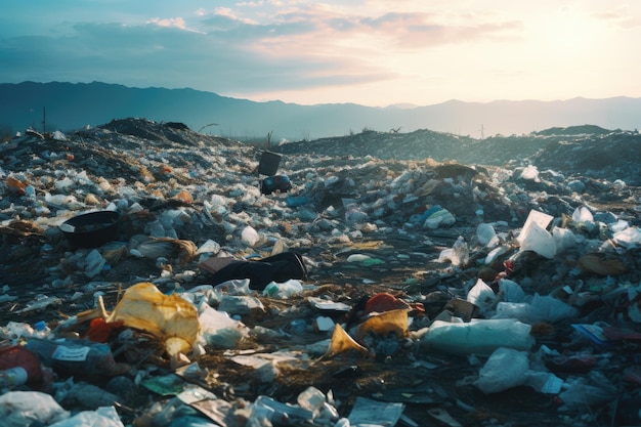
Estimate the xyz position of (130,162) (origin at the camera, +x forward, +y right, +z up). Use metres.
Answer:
(11.72, -4.15, 1.12)

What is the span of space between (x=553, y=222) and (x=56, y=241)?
16.9 ft

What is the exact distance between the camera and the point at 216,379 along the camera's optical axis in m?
2.49

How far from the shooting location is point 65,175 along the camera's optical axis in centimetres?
891

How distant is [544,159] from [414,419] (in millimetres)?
17467

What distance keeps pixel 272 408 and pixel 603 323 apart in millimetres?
2258

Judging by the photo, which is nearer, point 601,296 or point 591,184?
point 601,296

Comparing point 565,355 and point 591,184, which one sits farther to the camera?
point 591,184

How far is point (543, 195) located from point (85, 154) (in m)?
9.16

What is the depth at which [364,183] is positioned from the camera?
11.1 meters

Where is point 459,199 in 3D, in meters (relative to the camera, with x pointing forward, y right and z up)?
(8.96, 2.32, 0.24)

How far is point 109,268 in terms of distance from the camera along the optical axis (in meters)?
5.33

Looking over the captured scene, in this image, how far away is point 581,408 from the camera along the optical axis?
95.5 inches

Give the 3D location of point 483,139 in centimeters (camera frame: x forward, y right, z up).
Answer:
(2355, 717, 324)

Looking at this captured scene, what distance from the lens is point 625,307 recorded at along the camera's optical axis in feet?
10.8

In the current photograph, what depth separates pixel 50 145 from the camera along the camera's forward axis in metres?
11.1

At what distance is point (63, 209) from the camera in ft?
23.3

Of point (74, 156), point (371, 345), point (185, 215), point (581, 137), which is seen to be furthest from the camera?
point (581, 137)

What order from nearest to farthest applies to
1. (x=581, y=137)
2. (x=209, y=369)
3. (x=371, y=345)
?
(x=209, y=369) → (x=371, y=345) → (x=581, y=137)

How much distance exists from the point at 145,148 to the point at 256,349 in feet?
50.6

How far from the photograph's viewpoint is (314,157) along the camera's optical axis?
2077 centimetres

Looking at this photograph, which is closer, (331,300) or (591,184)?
(331,300)

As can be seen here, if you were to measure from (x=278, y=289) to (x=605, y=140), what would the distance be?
1600cm
